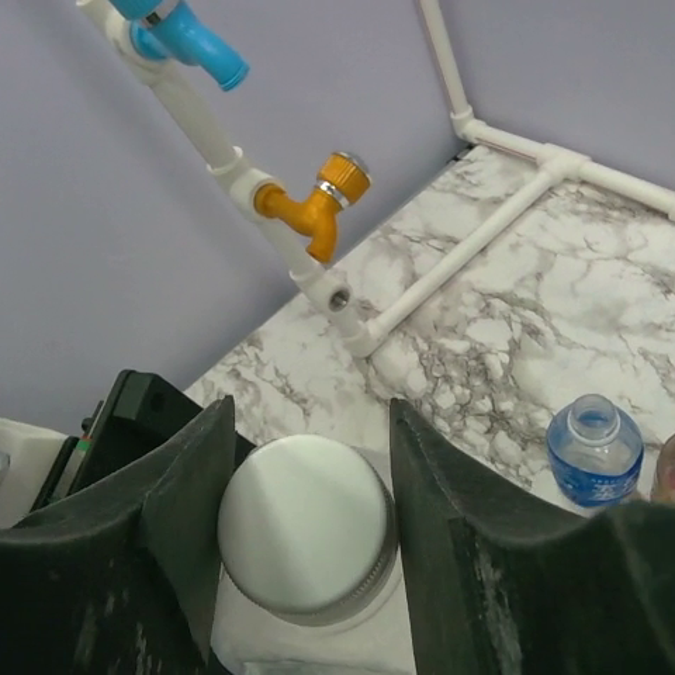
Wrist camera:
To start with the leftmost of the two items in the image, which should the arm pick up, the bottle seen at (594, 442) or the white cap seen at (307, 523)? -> The white cap
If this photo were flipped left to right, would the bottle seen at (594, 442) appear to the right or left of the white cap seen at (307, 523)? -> Left
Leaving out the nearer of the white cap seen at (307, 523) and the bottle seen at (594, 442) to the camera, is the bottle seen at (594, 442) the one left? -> Yes
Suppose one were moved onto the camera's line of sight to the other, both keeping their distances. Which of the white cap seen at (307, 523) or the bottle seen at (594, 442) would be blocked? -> The bottle
